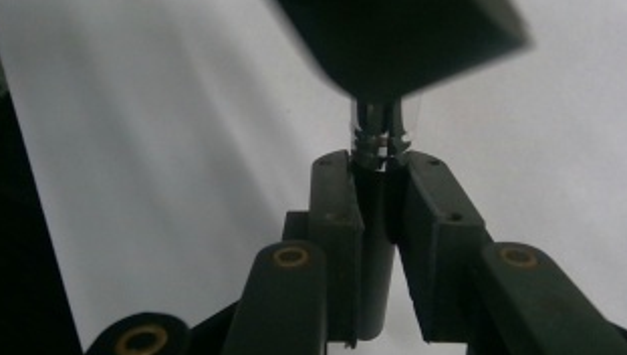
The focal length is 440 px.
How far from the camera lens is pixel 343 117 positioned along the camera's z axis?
0.629 ft

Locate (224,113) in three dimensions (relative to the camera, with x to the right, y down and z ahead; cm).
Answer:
(-3.8, -2.8, 19.3)

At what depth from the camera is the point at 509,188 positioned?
7.03 inches

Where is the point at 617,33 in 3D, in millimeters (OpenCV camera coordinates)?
(150, -71, 206)

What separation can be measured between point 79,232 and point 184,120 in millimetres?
61

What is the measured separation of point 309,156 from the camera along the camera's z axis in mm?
185

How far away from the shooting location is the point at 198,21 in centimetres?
21.1

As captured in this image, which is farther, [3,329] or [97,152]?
[3,329]

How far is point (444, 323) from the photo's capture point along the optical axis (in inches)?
3.05

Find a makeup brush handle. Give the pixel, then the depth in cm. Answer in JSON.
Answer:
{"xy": [373, 271], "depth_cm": 10.8}

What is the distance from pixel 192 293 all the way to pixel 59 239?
5.7 centimetres

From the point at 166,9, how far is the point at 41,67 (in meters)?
0.062

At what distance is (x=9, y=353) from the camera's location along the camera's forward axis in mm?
207

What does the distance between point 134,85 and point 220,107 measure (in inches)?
1.62

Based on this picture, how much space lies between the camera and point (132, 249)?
0.567 ft

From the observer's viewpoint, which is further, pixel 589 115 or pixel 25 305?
pixel 25 305

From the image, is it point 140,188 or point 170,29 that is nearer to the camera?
point 140,188

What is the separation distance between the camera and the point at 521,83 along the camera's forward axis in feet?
0.644
